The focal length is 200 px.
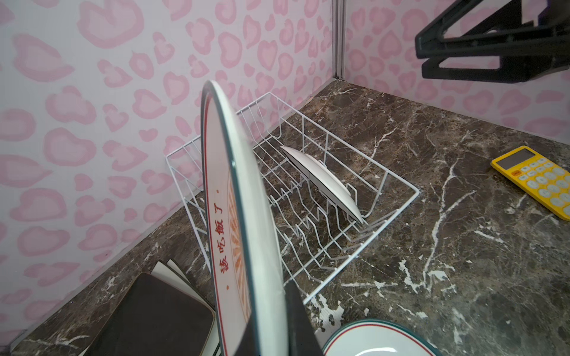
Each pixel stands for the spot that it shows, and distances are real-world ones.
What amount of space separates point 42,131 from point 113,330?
13.82 inches

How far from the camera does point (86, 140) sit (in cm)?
39.2

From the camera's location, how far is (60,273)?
0.457 metres

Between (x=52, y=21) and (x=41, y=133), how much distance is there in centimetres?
17.1

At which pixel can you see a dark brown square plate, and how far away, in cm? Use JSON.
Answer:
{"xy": [147, 314], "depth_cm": 36.2}

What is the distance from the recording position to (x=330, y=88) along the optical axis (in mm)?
730

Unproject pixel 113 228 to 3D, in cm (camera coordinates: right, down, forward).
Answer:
(-40.7, 11.8, 49.4)

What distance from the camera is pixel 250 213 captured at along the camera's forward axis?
0.202ft

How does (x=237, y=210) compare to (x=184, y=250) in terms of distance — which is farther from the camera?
(x=184, y=250)

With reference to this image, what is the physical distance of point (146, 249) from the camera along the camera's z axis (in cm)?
49.8

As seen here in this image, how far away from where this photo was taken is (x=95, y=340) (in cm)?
35.4

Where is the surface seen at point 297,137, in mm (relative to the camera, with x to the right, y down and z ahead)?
(62, -114, 614)

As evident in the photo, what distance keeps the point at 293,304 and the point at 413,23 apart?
2.472ft

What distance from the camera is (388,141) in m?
0.529

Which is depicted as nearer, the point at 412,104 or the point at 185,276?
the point at 185,276

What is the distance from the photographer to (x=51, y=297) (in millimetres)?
466

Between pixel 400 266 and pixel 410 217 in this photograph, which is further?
pixel 410 217

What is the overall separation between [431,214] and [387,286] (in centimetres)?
16.6
